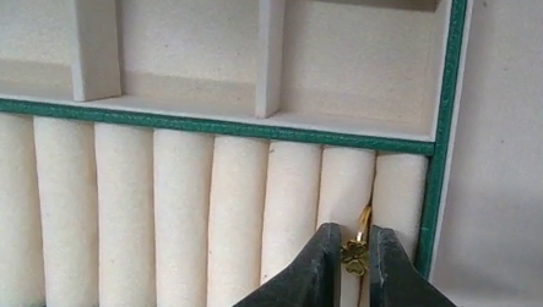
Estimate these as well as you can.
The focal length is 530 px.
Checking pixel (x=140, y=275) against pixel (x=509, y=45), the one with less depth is pixel (x=509, y=45).
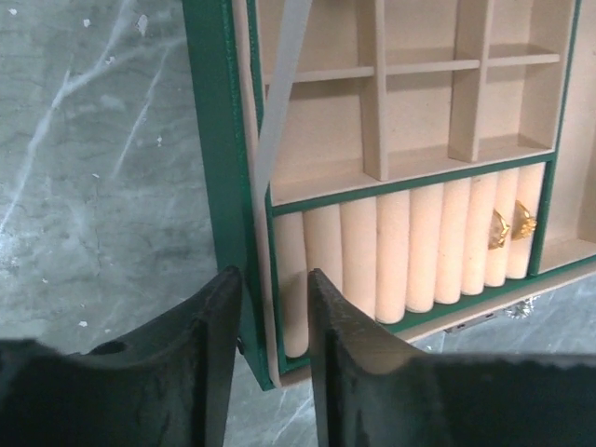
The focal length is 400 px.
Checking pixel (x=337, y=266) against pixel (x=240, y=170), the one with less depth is pixel (x=240, y=170).
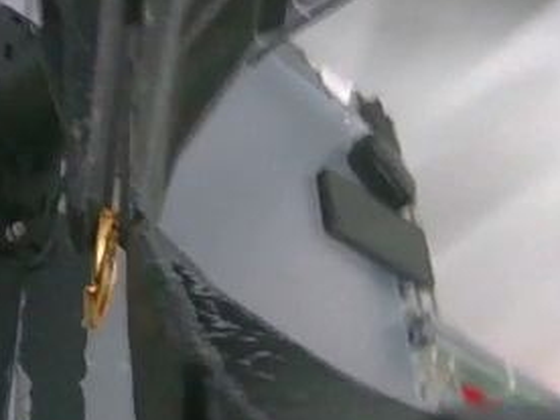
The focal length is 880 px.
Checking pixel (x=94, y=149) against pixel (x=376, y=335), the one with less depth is pixel (x=94, y=149).
